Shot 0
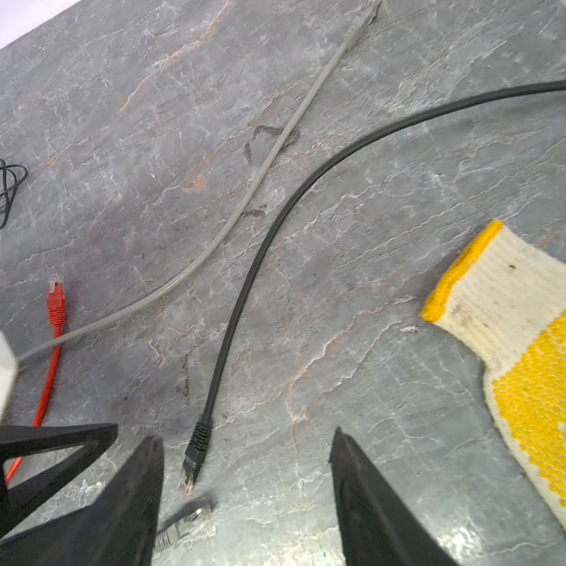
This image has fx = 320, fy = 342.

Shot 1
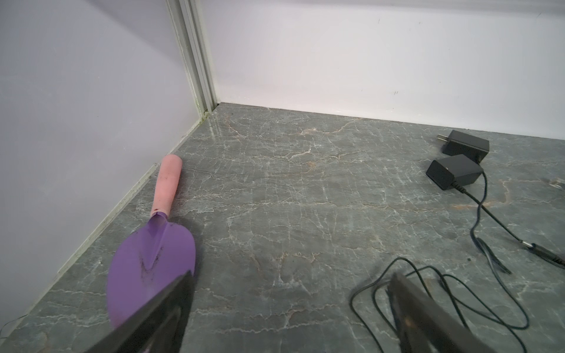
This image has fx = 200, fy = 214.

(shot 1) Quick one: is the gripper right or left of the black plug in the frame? Left
